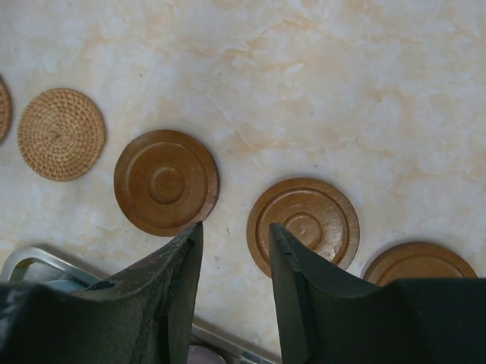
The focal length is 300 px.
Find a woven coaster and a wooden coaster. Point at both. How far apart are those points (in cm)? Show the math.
Woven coaster: at (61, 136), depth: about 31.5 cm
Wooden coaster: at (165, 171), depth: about 30.6 cm
Offset in the image plane: about 12.0 cm
Depth offset = 31.5 - 30.6 = 0.9 cm
Straight-line distance = sqrt(offset in the image plane^2 + depth offset^2) = sqrt(12.0^2 + 0.9^2) = 12.0 cm
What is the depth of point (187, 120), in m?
0.306
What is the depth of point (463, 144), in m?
0.280
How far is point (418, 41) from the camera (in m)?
0.279
